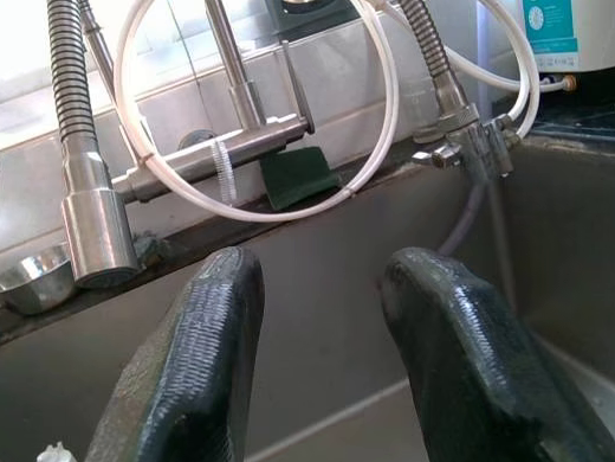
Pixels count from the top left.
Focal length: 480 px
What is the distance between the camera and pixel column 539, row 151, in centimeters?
38.8 cm

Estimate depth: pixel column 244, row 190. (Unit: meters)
0.446 m

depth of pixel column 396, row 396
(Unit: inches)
19.6 in

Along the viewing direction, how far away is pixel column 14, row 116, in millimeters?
445 mm

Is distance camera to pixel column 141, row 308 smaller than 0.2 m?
No

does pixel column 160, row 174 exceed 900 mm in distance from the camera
No

